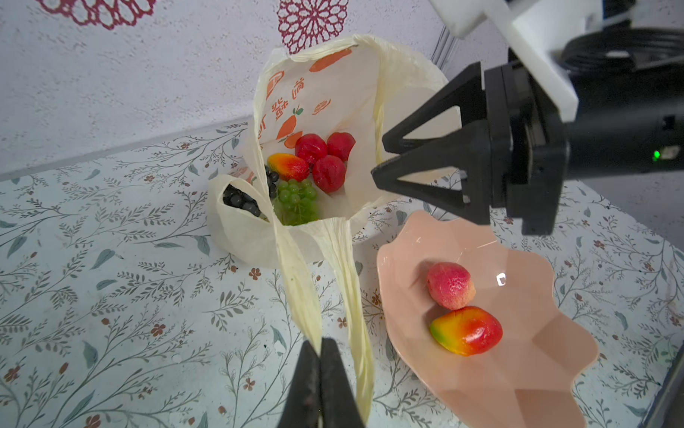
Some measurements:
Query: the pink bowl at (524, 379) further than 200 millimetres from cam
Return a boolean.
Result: True
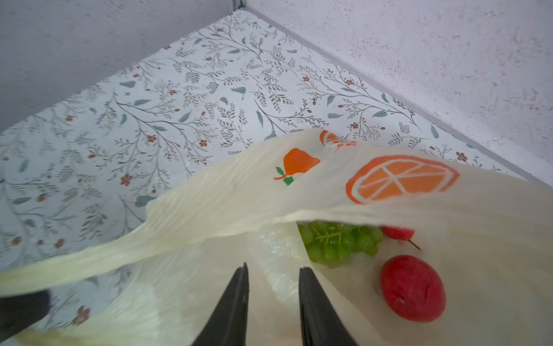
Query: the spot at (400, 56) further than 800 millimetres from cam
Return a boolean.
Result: False
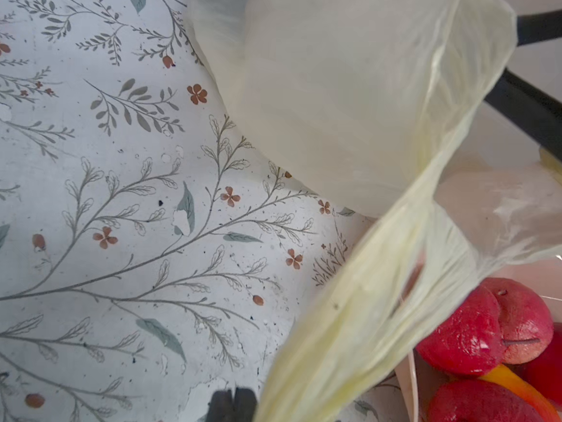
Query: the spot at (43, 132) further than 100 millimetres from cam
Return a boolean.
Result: True
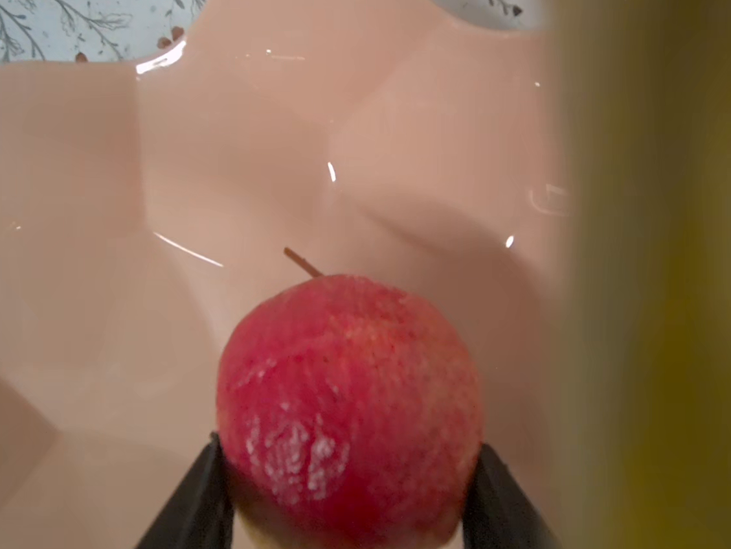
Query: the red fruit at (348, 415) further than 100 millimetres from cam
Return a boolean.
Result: False
